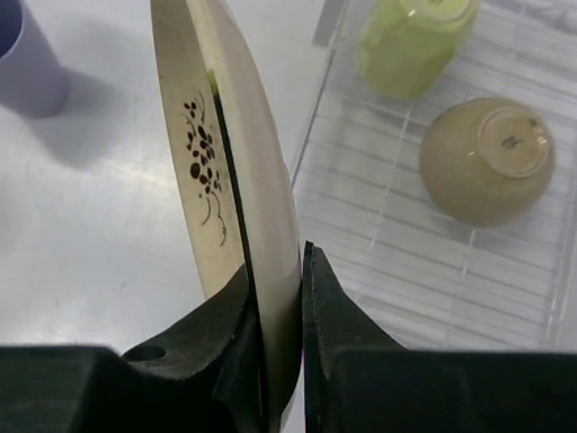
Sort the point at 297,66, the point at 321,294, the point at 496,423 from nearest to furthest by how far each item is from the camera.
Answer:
the point at 496,423 < the point at 321,294 < the point at 297,66

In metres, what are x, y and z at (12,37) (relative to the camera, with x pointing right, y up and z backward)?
(-0.235, 0.153, -0.438)

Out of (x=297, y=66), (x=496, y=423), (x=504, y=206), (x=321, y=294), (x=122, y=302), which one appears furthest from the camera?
(x=297, y=66)

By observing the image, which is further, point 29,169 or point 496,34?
point 496,34

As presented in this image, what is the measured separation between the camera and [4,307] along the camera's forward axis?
1.536ft

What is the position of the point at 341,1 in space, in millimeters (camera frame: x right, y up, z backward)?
(40, 160, -375)

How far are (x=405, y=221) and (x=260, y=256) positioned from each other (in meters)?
0.409

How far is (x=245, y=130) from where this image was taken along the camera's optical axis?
11.0cm

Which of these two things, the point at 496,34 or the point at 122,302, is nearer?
the point at 122,302

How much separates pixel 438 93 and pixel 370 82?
0.325ft

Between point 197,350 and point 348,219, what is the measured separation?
0.425 meters

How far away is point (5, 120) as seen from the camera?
49.5 cm

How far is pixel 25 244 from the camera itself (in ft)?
1.567

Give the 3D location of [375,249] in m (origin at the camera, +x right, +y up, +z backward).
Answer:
(0.084, -0.032, -0.493)

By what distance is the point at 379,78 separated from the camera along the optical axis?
0.446 metres

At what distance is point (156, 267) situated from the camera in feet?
1.577

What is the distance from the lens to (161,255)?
48.3cm

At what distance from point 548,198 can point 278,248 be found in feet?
1.571

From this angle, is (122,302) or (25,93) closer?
(25,93)

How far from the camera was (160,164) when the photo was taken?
19.50 inches

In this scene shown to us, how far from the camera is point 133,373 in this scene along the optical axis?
3.6 centimetres

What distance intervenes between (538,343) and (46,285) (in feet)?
1.512

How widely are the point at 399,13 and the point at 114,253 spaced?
0.322 m
